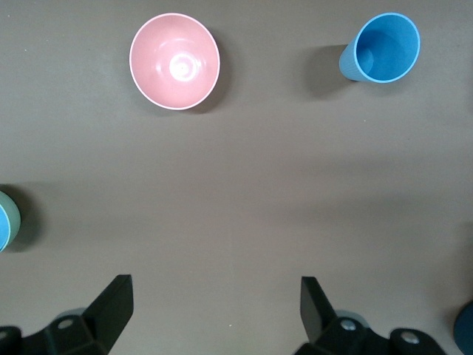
What's the image-vertical offset of the blue cup at pixel x=382, y=49 from the gripper's line in the wrist camera?
Up 0.222 m

What's the image-vertical offset of the pink bowl at pixel x=175, y=61 from the gripper's line in the wrist camera?
Up 0.214 m

what's the forward distance to the blue cup at pixel x=382, y=49 from the fingertips along the approach axis
~0.291 m

Quick check: fingertips to the pink bowl at pixel x=175, y=61, along the approach axis, how far?
~0.326 m

